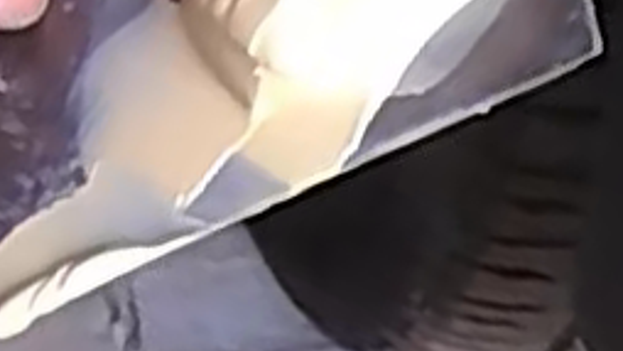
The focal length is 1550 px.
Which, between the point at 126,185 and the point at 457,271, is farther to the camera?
the point at 457,271

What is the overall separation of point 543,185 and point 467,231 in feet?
0.130

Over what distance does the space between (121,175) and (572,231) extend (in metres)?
0.245

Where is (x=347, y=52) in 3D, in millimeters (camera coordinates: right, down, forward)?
(5, -19, 233)

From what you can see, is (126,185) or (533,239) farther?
(533,239)

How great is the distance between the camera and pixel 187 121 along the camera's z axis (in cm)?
24.9

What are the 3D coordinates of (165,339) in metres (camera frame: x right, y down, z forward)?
(-0.075, 0.084, 0.795)

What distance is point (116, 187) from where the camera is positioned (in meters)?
0.248

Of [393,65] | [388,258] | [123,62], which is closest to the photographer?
[393,65]

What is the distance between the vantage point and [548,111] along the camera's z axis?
436 millimetres

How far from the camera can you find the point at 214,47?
0.243 metres

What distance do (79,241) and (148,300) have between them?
565 mm

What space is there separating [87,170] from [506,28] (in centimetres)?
7.2

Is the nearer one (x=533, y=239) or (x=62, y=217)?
(x=62, y=217)

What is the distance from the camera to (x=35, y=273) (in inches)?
9.76

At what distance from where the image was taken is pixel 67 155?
0.840ft

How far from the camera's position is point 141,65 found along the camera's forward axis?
0.849ft

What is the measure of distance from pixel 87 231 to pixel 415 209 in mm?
266

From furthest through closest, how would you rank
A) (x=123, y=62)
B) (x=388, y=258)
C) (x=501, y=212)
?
(x=388, y=258)
(x=501, y=212)
(x=123, y=62)

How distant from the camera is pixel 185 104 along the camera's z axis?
0.251 metres

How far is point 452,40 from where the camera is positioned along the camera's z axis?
23.6 cm

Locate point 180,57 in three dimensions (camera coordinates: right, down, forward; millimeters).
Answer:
(-22, -20, 256)

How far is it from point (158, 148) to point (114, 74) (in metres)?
0.019
